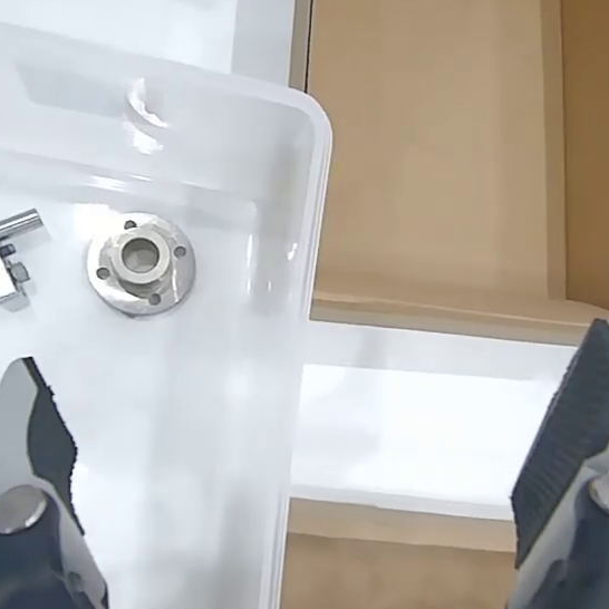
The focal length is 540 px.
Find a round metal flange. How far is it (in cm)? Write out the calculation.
Pixel: (141, 266)
Edges: (106, 301), (179, 228)
Size in pixels = √((179 − 106)² + (301 − 228)²) = 103 px
Physical size ≈ 5.5 cm
Depth = focal length × physical size / size in pixels = 540 × 5.5 / 103 = 28.8 cm
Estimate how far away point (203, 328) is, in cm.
30.1
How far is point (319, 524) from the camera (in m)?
0.24
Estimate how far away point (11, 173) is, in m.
0.28
